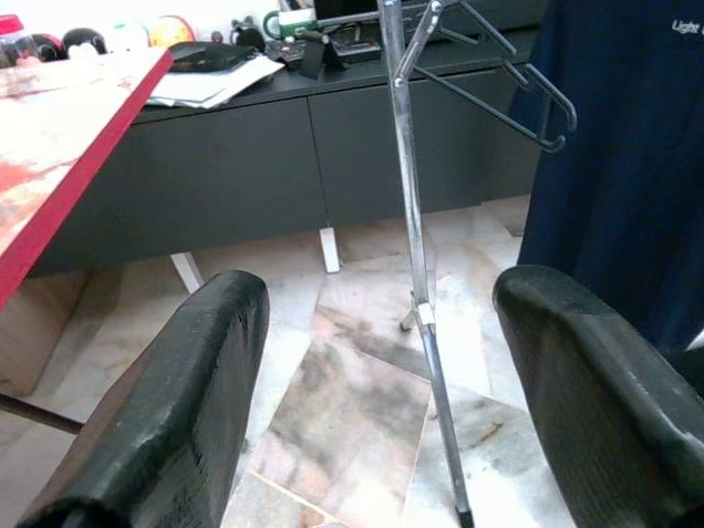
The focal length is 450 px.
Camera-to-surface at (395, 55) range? about 500 millimetres
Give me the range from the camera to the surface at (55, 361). about 1178 millimetres
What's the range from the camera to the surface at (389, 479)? about 867 millimetres
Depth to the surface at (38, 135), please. about 426 millimetres
